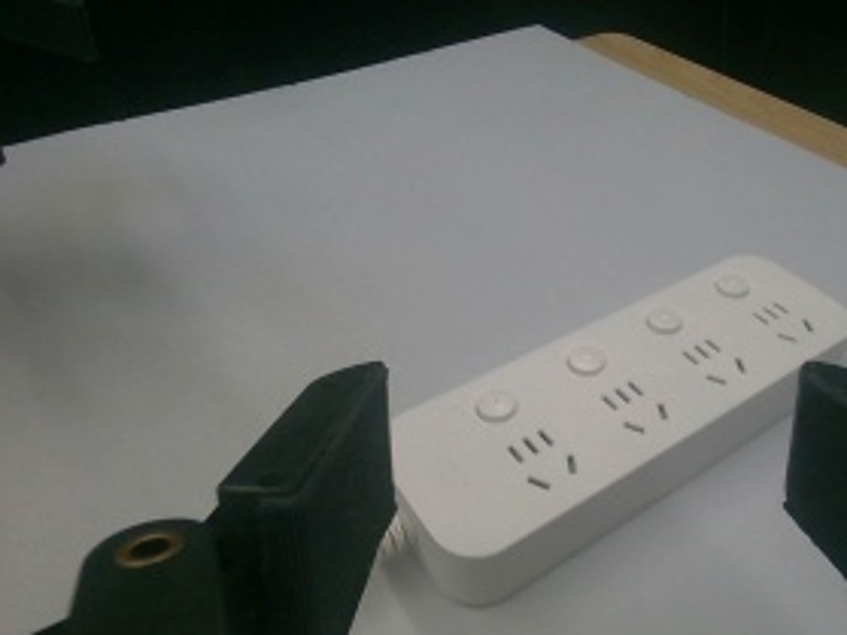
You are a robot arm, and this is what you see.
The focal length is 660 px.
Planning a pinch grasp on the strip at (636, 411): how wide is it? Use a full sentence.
Width-wise, the strip at (636, 411) comes in at 2.9 in.

